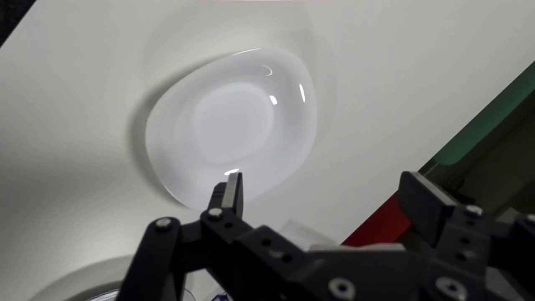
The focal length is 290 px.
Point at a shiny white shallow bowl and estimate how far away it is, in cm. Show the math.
Position in the image: (233, 120)
Endpoints: (153, 169), (313, 89)
Span in the image = √((313 - 153)² + (169 - 89)²) = 179 px
True span ≈ 21.0 cm
Depth = focal length × true span / span in the image = 290 × 21.0 / 179 = 34.0 cm
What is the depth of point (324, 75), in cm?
38.7
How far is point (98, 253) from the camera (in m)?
0.380
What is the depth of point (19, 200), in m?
0.294
